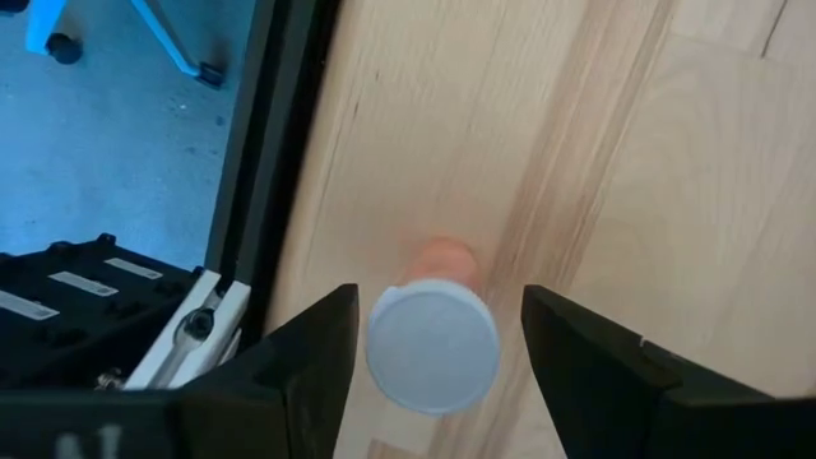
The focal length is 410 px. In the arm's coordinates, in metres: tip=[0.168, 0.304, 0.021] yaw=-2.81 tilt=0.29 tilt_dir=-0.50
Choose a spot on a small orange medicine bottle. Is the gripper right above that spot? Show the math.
Small orange medicine bottle: at (434, 343)
Spot straight below the gripper: (449, 294)
Offset right in the picture: about 0.000 m
Offset up in the picture: about 0.001 m
Picture right, in the arm's axes = (cos(yaw), sin(yaw)) = (cos(-2.81), sin(-2.81)) = (-0.946, -0.326)
Picture up, in the arm's axes = (-sin(yaw), cos(yaw)) = (0.326, -0.946)
Move = offset right * picture right + offset up * picture up = 0.000 * (-0.946, -0.326) + 0.001 * (0.326, -0.946) = (0.000, -0.001) m
Target = tip + move = (0.168, 0.304) + (0.000, -0.001) = (0.168, 0.303) m
Length of the move = sqrt(0.000^2 + (-0.001)^2) = 0.001 m
Lined up (within 0.02 m)? 0.001 < 0.02, so yes
